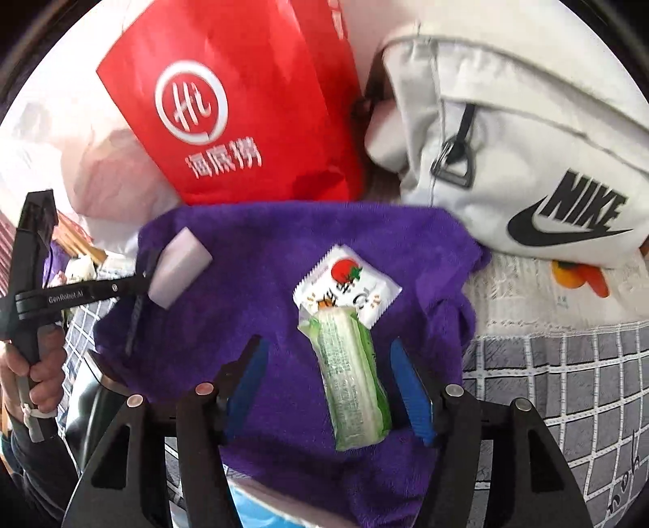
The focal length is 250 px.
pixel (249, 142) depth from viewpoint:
18.0 centimetres.
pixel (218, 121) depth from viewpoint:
16.5 centimetres.
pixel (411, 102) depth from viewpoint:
14.0 centimetres.
